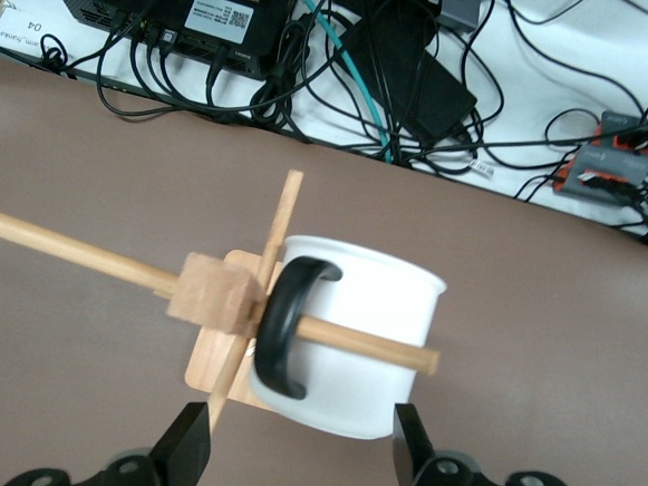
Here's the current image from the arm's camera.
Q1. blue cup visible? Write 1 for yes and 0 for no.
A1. 0

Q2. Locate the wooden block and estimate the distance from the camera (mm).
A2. [215, 292], 163 millimeters

